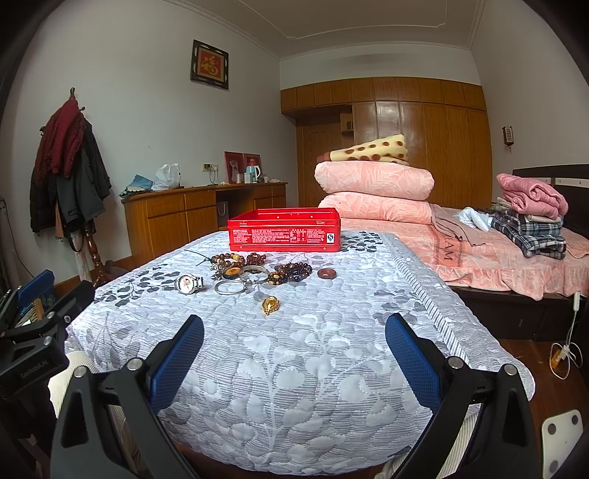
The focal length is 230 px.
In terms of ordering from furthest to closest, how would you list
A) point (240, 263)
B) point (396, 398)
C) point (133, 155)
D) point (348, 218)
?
point (133, 155) > point (348, 218) > point (240, 263) > point (396, 398)

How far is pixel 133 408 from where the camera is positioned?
0.130ft

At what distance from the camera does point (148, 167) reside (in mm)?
1757

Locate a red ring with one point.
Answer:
[327, 273]

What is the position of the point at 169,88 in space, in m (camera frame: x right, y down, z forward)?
(-1.360, -1.770, 1.702)

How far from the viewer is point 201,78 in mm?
2020

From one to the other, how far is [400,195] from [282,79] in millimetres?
4001

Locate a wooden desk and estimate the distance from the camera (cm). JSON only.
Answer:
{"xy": [199, 214], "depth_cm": 190.1}

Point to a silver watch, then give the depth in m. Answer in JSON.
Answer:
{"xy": [190, 284], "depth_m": 0.294}

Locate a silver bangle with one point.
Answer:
(230, 286)

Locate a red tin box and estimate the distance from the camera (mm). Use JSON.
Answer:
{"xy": [284, 230], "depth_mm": 467}

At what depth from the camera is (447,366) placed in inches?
2.30

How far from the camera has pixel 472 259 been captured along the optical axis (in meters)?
0.738

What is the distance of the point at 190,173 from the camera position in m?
2.240

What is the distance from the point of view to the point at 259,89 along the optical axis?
305.8 centimetres

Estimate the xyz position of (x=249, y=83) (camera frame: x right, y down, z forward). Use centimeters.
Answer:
(-70.7, -266.1, 280.7)

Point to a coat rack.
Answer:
[70, 173]

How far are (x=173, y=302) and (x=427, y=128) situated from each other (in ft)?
12.594

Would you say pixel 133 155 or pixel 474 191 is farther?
pixel 474 191

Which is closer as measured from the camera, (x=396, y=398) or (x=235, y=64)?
(x=396, y=398)

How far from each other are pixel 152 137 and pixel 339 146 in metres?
3.257

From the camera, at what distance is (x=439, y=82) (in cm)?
229.4

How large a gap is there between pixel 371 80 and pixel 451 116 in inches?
56.36
